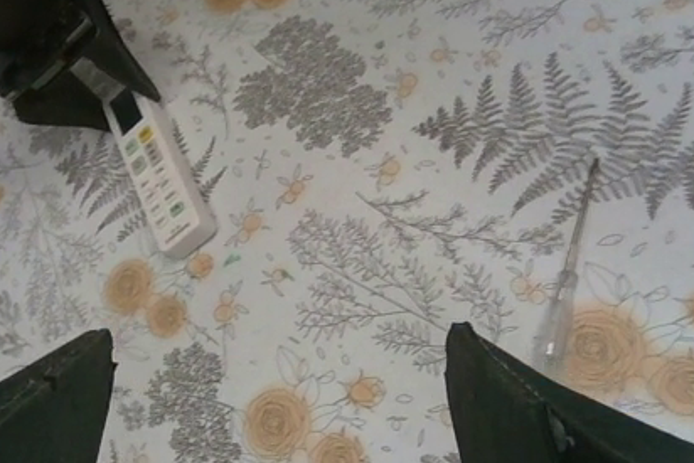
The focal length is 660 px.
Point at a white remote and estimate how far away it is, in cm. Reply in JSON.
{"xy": [181, 221], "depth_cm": 43.1}
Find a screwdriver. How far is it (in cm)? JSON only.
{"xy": [551, 342], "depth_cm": 32.7}
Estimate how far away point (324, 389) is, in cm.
36.9
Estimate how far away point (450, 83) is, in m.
0.400
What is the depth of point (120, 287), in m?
0.453
